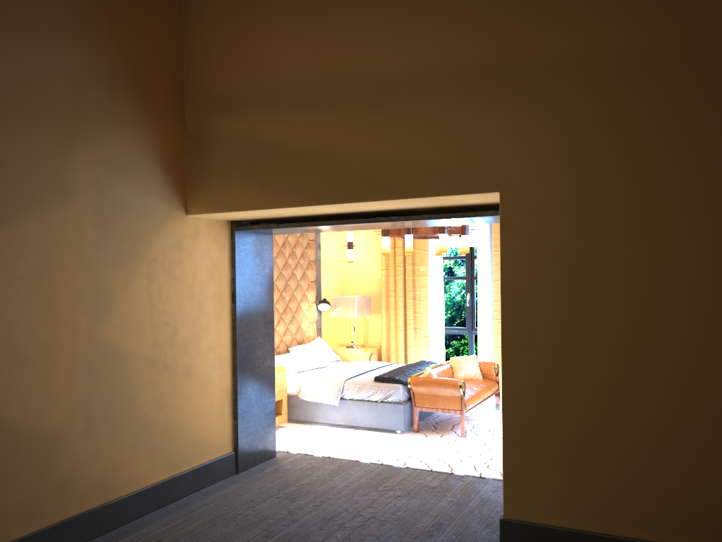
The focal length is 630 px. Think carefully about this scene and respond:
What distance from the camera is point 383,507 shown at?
15.1 ft

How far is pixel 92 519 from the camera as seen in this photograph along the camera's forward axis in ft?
13.4

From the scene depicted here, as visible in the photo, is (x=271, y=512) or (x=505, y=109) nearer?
(x=505, y=109)

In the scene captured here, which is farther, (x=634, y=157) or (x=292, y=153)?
(x=292, y=153)

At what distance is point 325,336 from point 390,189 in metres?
5.41

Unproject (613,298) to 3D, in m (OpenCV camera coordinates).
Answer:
(1.43, 0.08, 3.56)

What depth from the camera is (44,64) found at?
382 centimetres

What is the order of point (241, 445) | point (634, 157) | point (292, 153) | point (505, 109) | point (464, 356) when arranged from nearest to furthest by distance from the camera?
point (634, 157), point (505, 109), point (292, 153), point (241, 445), point (464, 356)

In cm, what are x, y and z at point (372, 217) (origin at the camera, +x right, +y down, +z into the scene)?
(10, -56, 531)

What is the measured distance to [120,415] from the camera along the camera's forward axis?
433 centimetres

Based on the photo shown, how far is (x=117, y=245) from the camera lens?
170 inches

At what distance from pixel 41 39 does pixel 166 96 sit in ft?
3.48

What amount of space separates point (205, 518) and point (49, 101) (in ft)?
9.70

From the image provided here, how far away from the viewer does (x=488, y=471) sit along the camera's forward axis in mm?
5391

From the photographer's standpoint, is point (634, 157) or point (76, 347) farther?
point (76, 347)

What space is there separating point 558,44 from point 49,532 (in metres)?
4.22

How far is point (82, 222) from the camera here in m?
4.06

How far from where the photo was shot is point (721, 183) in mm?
3310

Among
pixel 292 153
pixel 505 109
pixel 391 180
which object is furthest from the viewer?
pixel 292 153

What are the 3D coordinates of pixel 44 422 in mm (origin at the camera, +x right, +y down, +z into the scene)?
(-1927, 840, 3801)

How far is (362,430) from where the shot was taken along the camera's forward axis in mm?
6887

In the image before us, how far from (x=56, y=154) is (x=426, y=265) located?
19.2ft

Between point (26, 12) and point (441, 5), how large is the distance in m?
2.52
